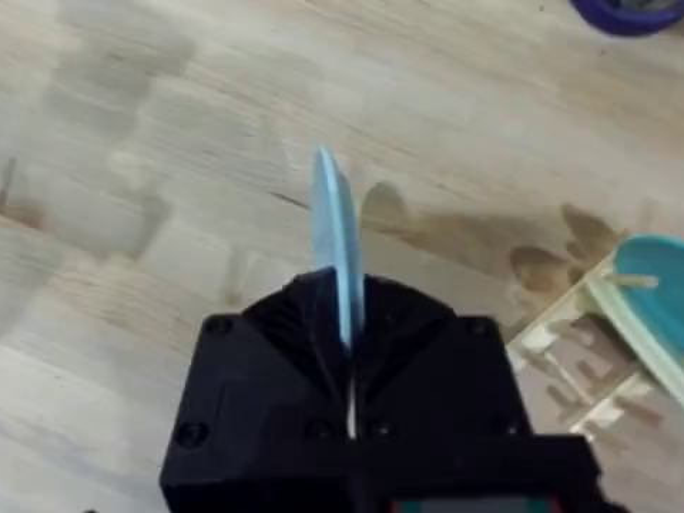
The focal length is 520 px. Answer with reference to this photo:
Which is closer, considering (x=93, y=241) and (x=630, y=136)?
(x=630, y=136)

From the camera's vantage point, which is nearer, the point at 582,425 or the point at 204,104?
the point at 582,425

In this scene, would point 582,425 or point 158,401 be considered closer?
point 582,425

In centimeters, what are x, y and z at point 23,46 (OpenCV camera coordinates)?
(-24.8, -16.4, 40.5)

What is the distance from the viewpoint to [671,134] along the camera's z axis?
0.367m

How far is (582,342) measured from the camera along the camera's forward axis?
0.371 m

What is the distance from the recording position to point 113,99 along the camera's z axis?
399 millimetres

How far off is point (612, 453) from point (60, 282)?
0.426 meters

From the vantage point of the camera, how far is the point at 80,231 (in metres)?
0.400

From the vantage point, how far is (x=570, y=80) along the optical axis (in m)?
0.373

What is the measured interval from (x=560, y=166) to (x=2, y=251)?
426mm

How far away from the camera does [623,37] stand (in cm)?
36.9

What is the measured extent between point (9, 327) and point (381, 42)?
35.7 centimetres

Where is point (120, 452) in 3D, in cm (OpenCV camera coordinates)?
(-16.7, 14.8, 39.6)

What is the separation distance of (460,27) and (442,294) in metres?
0.196

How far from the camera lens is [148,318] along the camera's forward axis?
0.395 meters

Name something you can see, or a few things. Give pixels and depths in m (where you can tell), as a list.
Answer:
- pale sky-blue round plate [337, 244]
- light wood worktop [97, 285]: 0.399 m
- small pale wooden dish rack [582, 362]: 0.371 m

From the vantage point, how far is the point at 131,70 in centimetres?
39.8
